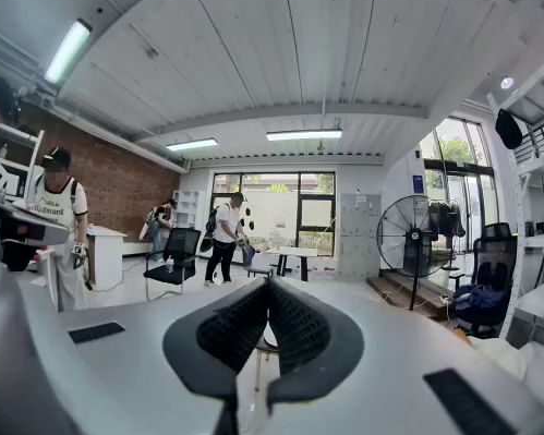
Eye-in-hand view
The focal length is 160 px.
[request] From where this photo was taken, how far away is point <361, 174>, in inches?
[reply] 167.3in
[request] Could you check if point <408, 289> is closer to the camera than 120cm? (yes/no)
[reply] No
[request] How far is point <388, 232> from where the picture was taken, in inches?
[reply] 66.6in
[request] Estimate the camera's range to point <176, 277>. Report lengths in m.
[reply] 1.968m
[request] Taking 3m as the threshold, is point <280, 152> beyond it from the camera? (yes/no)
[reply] Yes
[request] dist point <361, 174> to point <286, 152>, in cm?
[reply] 223.0cm
